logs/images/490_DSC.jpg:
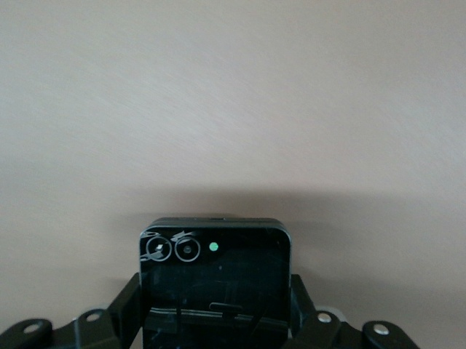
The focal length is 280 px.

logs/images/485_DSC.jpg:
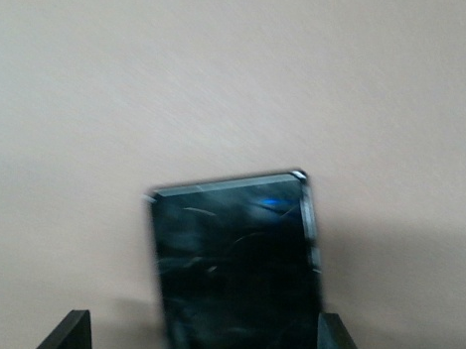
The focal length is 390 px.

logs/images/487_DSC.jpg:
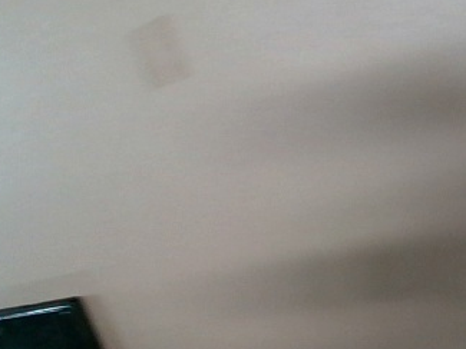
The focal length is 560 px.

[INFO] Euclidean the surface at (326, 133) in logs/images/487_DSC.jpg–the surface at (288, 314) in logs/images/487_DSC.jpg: 10.0 cm
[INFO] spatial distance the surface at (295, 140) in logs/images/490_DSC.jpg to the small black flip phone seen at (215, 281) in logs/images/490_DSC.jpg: 8.8 cm
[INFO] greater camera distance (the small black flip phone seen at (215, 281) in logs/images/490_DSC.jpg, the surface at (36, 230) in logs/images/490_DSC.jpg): the surface at (36, 230) in logs/images/490_DSC.jpg
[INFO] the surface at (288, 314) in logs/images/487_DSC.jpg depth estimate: 29.1 cm
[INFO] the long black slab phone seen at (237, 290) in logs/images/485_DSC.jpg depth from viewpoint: 16.7 cm
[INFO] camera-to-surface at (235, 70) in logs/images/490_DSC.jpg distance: 16.0 cm
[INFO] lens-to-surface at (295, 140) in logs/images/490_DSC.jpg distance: 16.3 cm
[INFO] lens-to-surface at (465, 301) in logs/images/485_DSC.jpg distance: 16.1 cm
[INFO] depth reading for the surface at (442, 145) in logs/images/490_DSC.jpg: 16.4 cm
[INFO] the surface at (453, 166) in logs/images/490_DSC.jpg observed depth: 16.5 cm
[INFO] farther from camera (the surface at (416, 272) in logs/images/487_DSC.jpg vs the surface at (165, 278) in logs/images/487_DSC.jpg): the surface at (165, 278) in logs/images/487_DSC.jpg
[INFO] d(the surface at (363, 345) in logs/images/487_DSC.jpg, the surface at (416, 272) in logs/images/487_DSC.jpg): 5.2 cm
